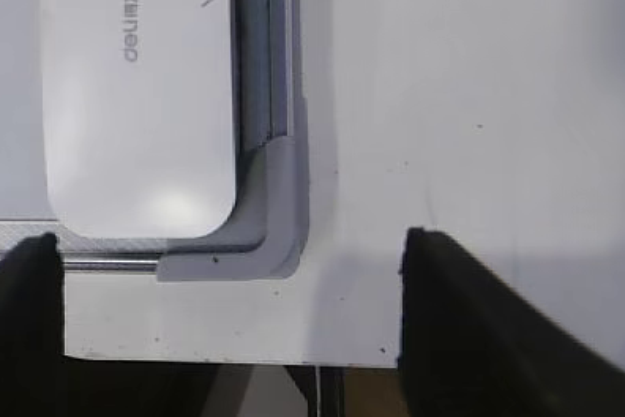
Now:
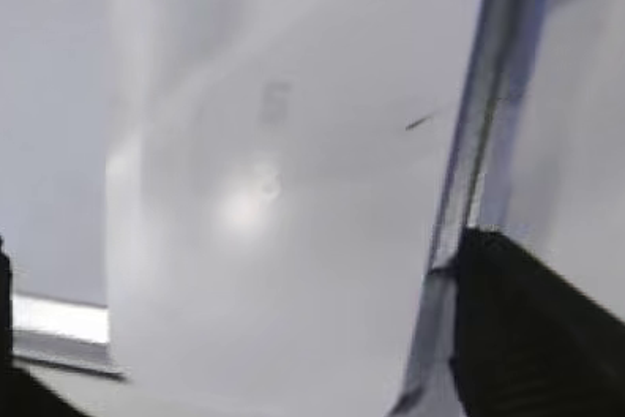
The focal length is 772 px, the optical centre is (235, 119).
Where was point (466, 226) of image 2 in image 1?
[269, 109]
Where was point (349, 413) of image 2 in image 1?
[202, 225]
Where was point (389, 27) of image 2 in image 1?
out of view
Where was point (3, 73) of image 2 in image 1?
out of view
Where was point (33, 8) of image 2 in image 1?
out of view
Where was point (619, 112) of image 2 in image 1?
[355, 42]
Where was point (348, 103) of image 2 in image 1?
out of view
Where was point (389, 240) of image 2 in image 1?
[204, 79]
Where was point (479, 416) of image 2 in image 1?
on the gripper
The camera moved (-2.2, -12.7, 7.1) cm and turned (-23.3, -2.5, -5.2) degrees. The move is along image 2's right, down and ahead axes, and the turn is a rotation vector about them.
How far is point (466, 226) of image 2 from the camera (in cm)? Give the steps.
Same point in image 1: (269, 109)
Lens distortion: small
Corrected for the turn = (269, 109) rotated by (23.3, 2.5, 5.2) degrees = (324, -220)
Disparity in y = -220 − 226 = -446 px
Pixels from centre = -220 − 119 = -339 px
Depth = (focal length × move down − pixels from centre × move ahead) ÷ disparity = (772 × (-12.7) − (-339) × 7.1) ÷ (-446) = (-9804.4 − (-2406.9)) ÷ (-446) = -7397.5 ÷ (-446) = 16.6 cm
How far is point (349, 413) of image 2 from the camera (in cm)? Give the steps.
Same point in image 1: (202, 225)
Lens distortion: small
Corrected for the turn = (202, 225) rotated by (23.3, 2.5, 5.2) degrees = (241, -96)
Disparity in y = -96 − 413 = -509 px
Pixels from centre = -96 − 119 = -215 px
Depth = (focal length × move down − pixels from centre × move ahead) ÷ disparity = (772 × (-12.7) − (-215) × 7.1) ÷ (-509) = (-9804.4 − (-1526.5)) ÷ (-509) = -8277.9 ÷ (-509) = 16.3 cm
